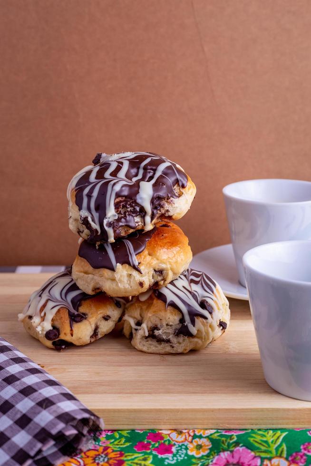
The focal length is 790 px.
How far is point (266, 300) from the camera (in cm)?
40.9
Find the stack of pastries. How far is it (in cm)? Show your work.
Position in the image: (129, 263)
Opposite edges: (131, 152), (131, 344)
Size in the image = 344 - 152 = 192 px
Physical size ≈ 11.3 cm
Depth = focal length × physical size / size in the image = 790 × 11.3 / 192 = 46.5 cm
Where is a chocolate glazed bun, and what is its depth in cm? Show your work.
Position in the image: (127, 195)
Opposite edges: (69, 209), (190, 179)
Size in the image = √((190 - 69)² + (209 - 179)²) = 125 px
Physical size ≈ 7.1 cm
Depth = focal length × physical size / size in the image = 790 × 7.1 / 125 = 44.9 cm
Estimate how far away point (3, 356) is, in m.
0.427
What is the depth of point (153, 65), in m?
0.649
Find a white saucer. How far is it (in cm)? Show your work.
Position in the image: (221, 269)
Opposite edges: (204, 250), (247, 299)
Size in the image = √((247 - 204)² + (299 - 250)²) = 65 px
Physical size ≈ 4.8 cm
Depth = focal length × physical size / size in the image = 790 × 4.8 / 65 = 58.3 cm
